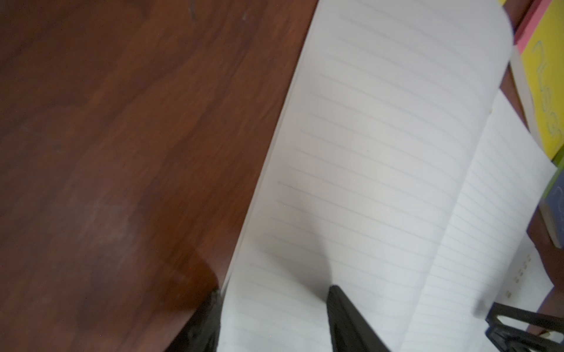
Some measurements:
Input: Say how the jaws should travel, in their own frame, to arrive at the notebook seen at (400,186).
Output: right: 6.1 centimeters, up: 4.1 centimeters and forward: 2.4 centimeters
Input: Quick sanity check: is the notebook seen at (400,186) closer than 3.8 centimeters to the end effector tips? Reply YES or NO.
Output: NO
